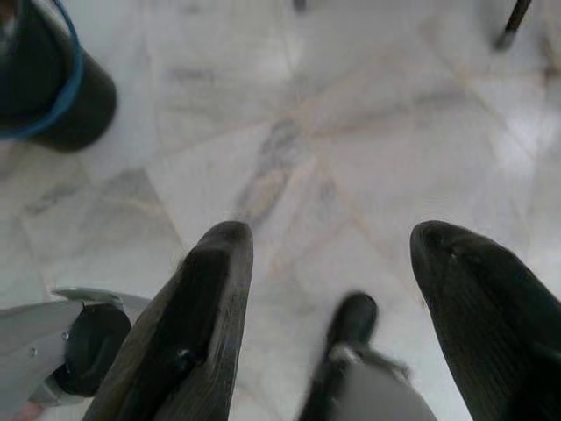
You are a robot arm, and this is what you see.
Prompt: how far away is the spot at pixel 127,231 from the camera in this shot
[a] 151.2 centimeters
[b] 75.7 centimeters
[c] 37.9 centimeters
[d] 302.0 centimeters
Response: [b]

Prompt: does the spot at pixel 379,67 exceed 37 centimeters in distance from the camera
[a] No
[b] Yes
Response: [b]

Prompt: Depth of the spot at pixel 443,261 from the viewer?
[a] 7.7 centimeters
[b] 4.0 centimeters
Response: [a]

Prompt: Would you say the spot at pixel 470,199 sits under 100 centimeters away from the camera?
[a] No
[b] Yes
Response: [b]

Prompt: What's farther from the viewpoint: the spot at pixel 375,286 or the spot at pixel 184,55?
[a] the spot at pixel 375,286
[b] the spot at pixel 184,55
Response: [b]

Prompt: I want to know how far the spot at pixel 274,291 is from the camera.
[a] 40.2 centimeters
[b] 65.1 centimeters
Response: [b]

